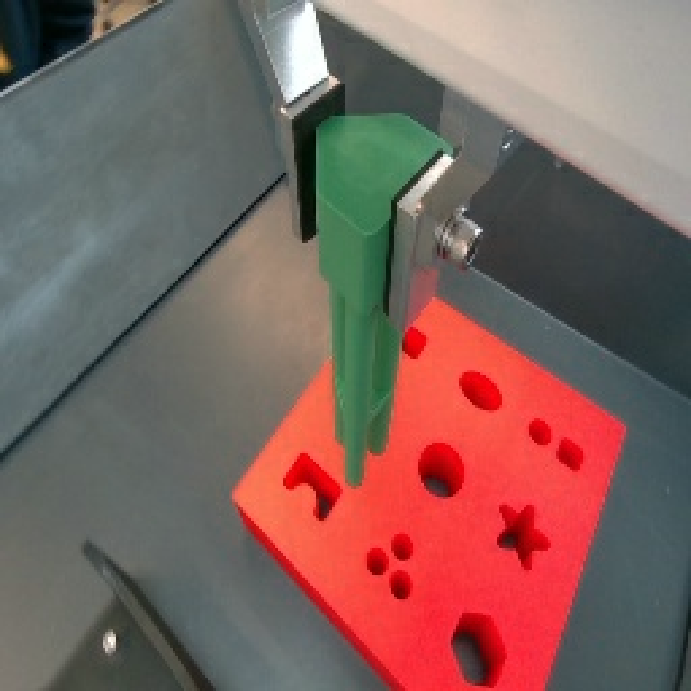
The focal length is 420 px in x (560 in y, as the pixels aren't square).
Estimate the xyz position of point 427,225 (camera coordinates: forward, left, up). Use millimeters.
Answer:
(114, -24, 24)

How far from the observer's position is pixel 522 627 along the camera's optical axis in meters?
0.277

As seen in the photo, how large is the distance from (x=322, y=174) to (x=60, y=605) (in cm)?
36.4

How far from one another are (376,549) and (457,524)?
0.202 ft

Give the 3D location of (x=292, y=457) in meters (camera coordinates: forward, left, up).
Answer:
(0.338, 0.036, -0.068)

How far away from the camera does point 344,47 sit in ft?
1.628

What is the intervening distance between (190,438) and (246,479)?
0.103 m

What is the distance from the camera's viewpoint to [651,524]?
1.163 feet

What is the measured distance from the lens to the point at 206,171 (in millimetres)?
524

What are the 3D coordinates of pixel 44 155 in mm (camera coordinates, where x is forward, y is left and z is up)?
(433, 305, 148)

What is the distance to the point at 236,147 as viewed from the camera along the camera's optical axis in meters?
0.548

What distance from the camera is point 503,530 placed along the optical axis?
1.012 feet

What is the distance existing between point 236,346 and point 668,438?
0.428 meters

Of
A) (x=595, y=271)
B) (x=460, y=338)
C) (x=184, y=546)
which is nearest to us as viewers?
(x=184, y=546)

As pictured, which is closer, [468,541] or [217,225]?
[468,541]

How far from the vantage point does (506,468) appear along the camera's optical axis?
0.329 metres

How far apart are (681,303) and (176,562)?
477 millimetres

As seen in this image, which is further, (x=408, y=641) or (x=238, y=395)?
(x=238, y=395)

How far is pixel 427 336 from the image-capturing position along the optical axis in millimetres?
391

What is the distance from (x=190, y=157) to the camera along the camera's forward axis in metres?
0.514

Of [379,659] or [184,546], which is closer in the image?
[379,659]

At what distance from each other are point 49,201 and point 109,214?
55 mm

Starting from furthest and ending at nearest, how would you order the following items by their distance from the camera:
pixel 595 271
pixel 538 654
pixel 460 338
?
pixel 595 271 → pixel 460 338 → pixel 538 654
